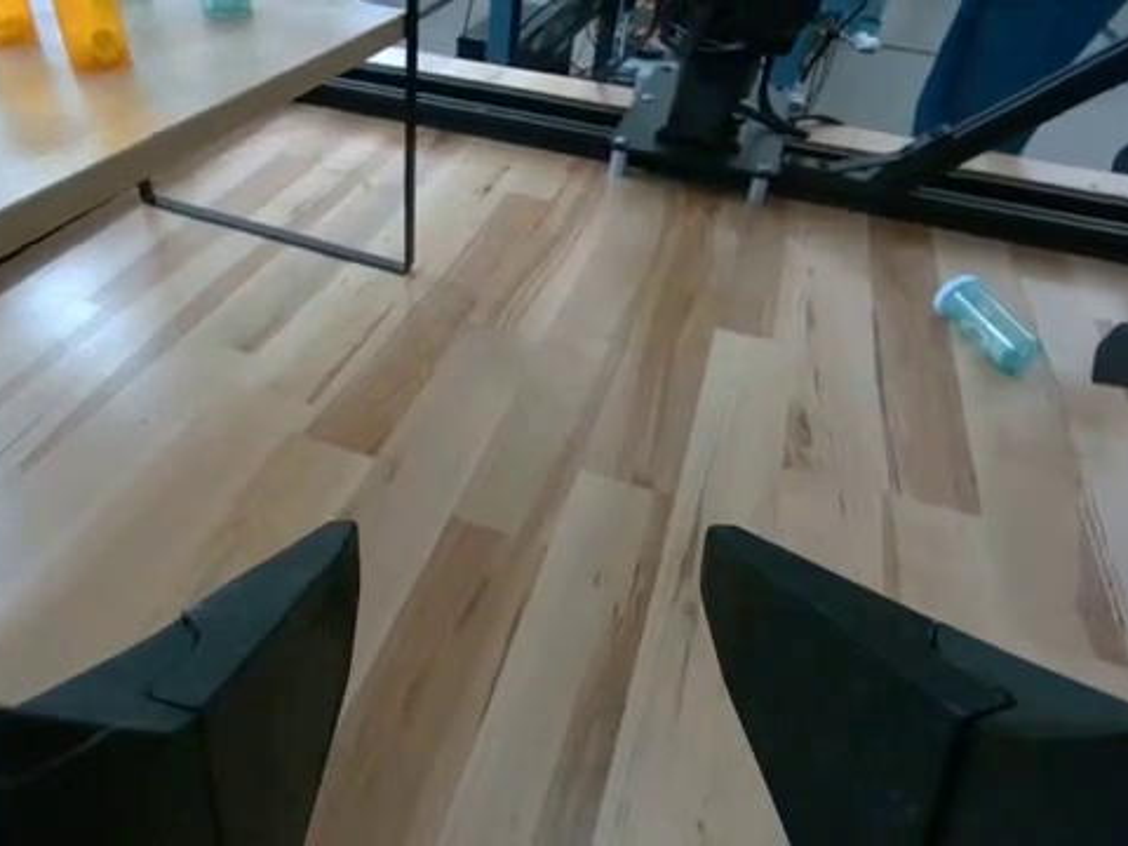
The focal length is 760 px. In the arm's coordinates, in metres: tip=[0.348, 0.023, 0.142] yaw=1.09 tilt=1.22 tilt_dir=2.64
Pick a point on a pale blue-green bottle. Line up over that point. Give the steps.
Pale blue-green bottle: pixel (988, 323)
Going straight down, the gripper lands: below the image
Error right in the image ≈ 0.289 m
Error up in the image ≈ 0.298 m
Image right, in the arm's axes = (cos(yaw), sin(yaw)) = (cos(1.09), sin(1.09)) = (0.462, 0.887)
Image up, in the arm's axes = (-sin(yaw), cos(yaw)) = (-0.887, 0.462)
Move = error right × image right + error up × image up = 0.289 × (0.462, 0.887) + 0.298 × (-0.887, 0.462) = (-0.131, 0.394) m
Goal = tip + move = (0.348, 0.023) + (-0.131, 0.394) = (0.217, 0.417) m
Distance to move = √((-0.131)² + 0.394²) = 0.415 m
Lined up before moving (within 0.02 m)? 0.415 ≥ 0.02, so no
